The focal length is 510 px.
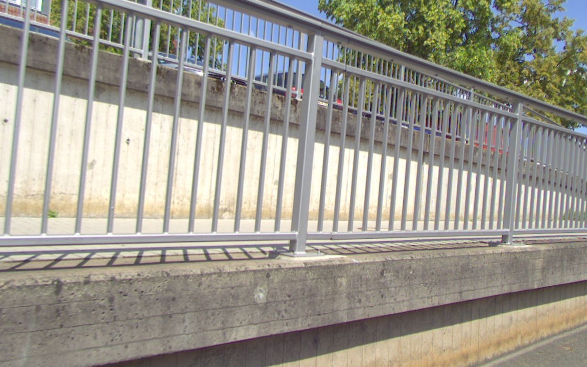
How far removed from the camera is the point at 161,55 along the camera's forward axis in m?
2.32

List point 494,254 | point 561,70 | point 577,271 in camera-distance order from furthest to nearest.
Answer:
point 561,70, point 577,271, point 494,254

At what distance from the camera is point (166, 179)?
6166mm

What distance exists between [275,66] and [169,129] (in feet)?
12.2

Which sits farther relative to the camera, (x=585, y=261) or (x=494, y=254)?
(x=585, y=261)

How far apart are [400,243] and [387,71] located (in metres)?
1.30

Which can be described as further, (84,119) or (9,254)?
(84,119)

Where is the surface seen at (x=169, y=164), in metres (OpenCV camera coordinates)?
(-1.50, -0.22, 6.18)

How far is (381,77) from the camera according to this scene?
3266 mm

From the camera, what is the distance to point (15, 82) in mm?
5115

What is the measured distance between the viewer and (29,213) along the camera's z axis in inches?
211

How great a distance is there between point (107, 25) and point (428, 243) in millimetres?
2944

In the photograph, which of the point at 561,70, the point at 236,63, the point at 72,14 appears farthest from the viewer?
the point at 561,70

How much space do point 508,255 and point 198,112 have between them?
4.04 m

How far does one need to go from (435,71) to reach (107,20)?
244cm

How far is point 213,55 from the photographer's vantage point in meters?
2.51

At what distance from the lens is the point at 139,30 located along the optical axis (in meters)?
2.19

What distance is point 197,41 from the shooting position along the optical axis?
93.6 inches

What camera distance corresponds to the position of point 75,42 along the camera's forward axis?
207 centimetres

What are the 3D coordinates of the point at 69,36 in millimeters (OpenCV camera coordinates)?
(-930, -588, 2127)

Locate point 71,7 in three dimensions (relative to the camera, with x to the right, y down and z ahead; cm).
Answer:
(-90, -69, 208)

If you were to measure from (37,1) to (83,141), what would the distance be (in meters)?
3.80

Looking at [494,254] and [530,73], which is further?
[530,73]
